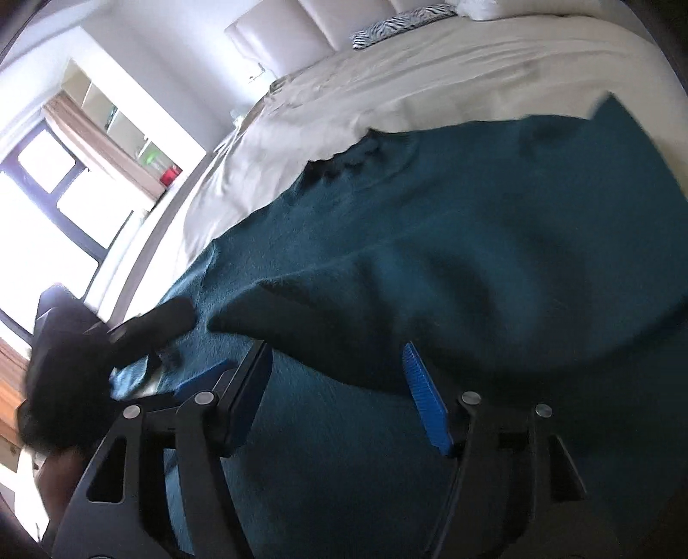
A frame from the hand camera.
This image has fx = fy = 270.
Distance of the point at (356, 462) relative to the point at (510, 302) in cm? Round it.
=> 12 centimetres.
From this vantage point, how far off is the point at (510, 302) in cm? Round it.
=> 12 centimetres.
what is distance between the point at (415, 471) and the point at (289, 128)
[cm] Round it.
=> 64 centimetres.
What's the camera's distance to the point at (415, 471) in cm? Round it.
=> 10 centimetres.
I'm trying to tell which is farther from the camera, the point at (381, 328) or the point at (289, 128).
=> The point at (289, 128).
